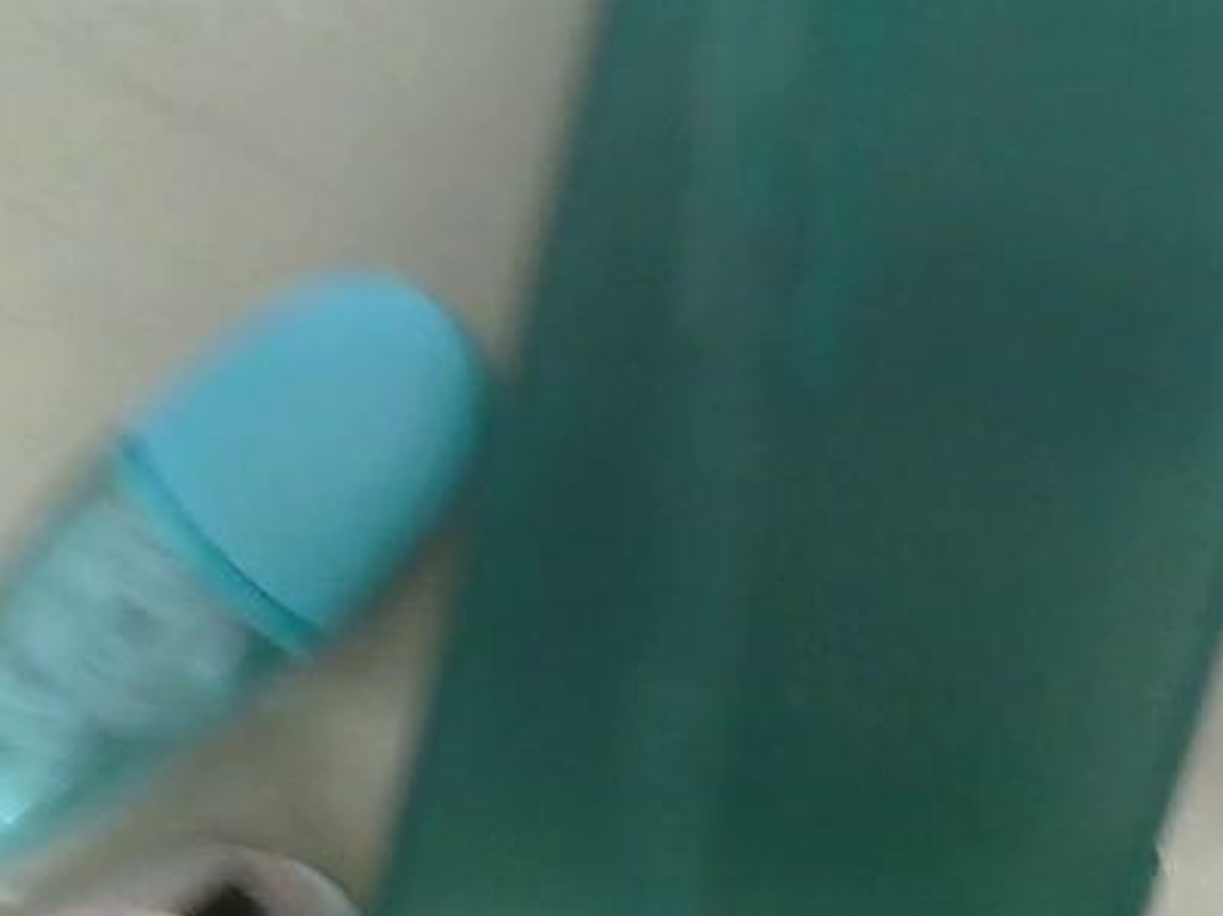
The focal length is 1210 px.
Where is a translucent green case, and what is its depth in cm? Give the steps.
Location: (976, 145)
Endpoints: (487, 489), (1201, 693)
Apparent size = √((1201 − 487)² + (693 − 489)²) = 743 px
Real size ≈ 6.7 cm
Distance from the camera = focal length × real size / apparent size = 1210 × 6.7 / 743 = 10.9 cm
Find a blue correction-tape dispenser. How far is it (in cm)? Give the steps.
Location: (280, 476)
Endpoints: (32, 533), (218, 719)
Apparent size = √((218 − 32)² + (719 − 533)²) = 263 px
Real size ≈ 2.6 cm
Distance from the camera = focal length × real size / apparent size = 1210 × 2.6 / 263 = 12.0 cm
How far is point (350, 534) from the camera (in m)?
0.117
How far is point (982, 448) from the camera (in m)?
0.107
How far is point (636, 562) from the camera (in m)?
0.109
